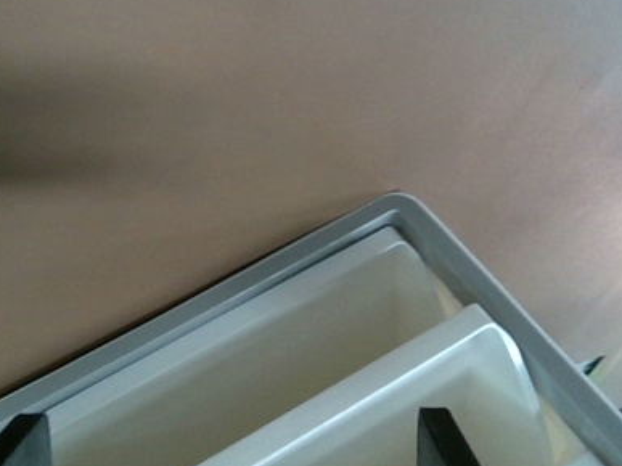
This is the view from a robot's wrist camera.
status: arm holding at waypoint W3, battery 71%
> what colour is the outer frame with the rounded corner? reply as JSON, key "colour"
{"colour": "grey"}
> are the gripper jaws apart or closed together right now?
The gripper jaws are apart.
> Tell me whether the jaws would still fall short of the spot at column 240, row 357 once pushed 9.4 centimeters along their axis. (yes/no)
Yes
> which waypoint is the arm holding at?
Waypoint W3
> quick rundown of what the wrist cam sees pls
A rounded corner of a framed plastic unit points up into the view, with pale drawer- or bin-like panels inside it. A plain brownish surface fills the background, and two dark gripper tips show at the bottom edge. There's a bit of something pale and dark green cut off at the right.
